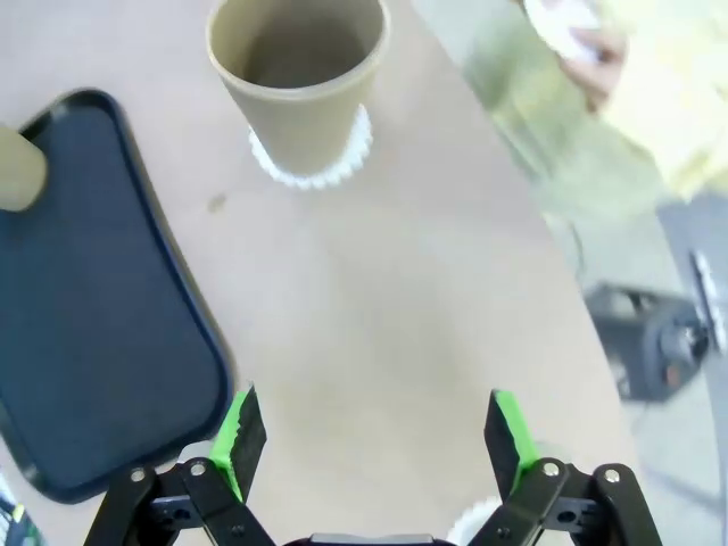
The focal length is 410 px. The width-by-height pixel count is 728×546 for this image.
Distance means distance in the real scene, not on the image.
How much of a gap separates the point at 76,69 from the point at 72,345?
0.268 meters

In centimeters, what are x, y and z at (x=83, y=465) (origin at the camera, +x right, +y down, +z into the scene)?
(-25.4, 16.1, 28.2)

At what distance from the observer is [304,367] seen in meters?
0.308

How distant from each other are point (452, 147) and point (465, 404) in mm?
212

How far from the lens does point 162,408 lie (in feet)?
0.959

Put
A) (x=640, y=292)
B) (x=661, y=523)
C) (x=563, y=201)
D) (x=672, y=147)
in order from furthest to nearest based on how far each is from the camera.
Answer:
(x=661, y=523) → (x=640, y=292) → (x=563, y=201) → (x=672, y=147)

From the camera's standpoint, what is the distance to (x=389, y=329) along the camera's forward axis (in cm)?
31.5

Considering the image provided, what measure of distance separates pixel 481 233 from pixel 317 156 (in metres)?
0.148

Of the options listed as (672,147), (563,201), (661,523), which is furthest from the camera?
(661,523)

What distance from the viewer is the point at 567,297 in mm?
331

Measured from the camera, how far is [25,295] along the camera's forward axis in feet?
0.924

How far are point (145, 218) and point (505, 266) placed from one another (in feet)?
0.974

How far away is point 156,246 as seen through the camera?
11.67 inches

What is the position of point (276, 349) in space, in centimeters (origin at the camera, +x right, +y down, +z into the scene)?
(-6.8, 4.8, 30.6)

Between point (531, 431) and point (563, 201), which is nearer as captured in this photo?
point (531, 431)

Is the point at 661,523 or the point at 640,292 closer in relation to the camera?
the point at 640,292

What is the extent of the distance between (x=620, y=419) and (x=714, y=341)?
1.599 metres

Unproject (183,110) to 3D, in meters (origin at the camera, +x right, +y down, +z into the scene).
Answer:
(-0.155, -0.149, 0.304)

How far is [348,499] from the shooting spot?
30.9 cm

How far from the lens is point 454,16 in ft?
4.099

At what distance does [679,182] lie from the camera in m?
0.306

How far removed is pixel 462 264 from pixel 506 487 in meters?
0.233
